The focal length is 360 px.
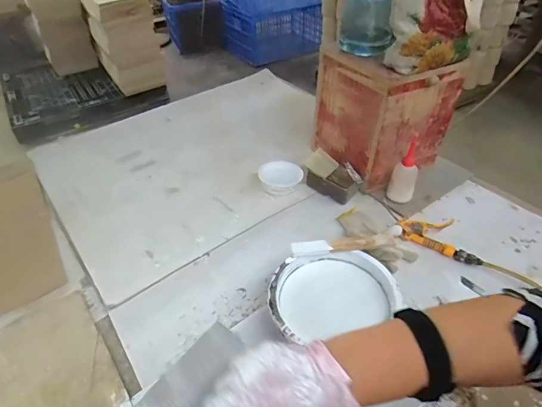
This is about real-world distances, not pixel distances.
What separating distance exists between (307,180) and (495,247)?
46.5 cm

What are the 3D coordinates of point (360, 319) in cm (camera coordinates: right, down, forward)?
(15.4, 20.0, 62.8)

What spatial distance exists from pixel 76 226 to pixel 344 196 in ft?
2.176

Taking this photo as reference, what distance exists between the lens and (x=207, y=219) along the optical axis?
2.919 ft

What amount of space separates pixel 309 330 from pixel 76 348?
0.420 meters

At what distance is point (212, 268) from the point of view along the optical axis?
0.792m

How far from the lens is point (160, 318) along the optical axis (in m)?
0.710

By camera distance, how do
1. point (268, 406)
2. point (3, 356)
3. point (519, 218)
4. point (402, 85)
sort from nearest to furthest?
point (268, 406) → point (3, 356) → point (402, 85) → point (519, 218)

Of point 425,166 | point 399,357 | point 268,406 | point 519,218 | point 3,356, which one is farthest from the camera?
point 425,166

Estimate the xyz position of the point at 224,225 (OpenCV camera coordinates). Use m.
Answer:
(-0.111, 0.053, 0.871)

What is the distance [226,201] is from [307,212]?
215 mm

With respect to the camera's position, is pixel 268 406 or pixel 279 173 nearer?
pixel 268 406

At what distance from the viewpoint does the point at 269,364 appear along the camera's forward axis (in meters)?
0.291

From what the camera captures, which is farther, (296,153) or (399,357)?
(296,153)

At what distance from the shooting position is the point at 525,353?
289 mm

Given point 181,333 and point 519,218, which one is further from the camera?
point 519,218

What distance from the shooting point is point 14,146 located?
229.6 centimetres

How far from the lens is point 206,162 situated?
43.55 inches

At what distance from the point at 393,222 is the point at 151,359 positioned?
23.61 inches

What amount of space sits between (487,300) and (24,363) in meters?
0.719

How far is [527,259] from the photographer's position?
789 millimetres

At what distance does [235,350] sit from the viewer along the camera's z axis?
0.368 meters

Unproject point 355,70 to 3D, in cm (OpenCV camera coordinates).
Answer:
(19.2, -30.1, 82.6)
